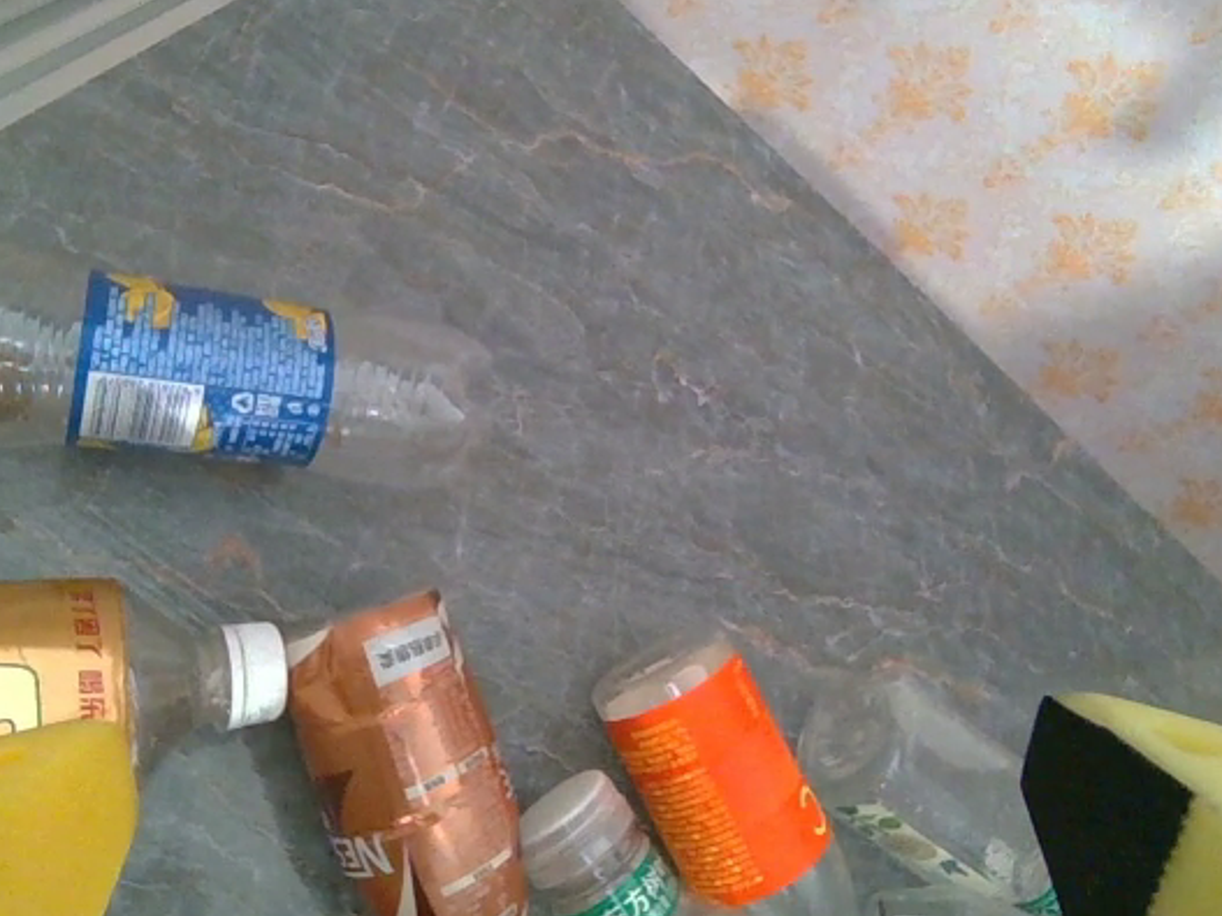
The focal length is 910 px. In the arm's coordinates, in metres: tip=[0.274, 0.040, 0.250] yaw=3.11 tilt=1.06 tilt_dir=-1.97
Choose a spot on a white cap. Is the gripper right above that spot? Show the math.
White cap: at (253, 645)
Where the gripper would land: (161, 846)
Gap right in the picture: about 0.007 m
Gap up in the picture: about 0.053 m
Picture right, in the arm's axes = (cos(yaw), sin(yaw)) = (cos(3.11), sin(3.11)) = (-1.000, 0.032)
Picture up, in the arm's axes = (-sin(yaw), cos(yaw)) = (-0.032, -1.000)
Move = gap right * picture right + gap up * picture up = 0.007 * (-1.000, 0.032) + 0.053 * (-0.032, -1.000) = (-0.009, -0.053) m
Goal = tip + move = (0.274, 0.040) + (-0.009, -0.053) = (0.265, -0.013) m
Distance to move = sqrt((-0.009)^2 + (-0.053)^2) = 0.054 m
Lined up (within 0.02 m)? 0.054 >= 0.02, so no
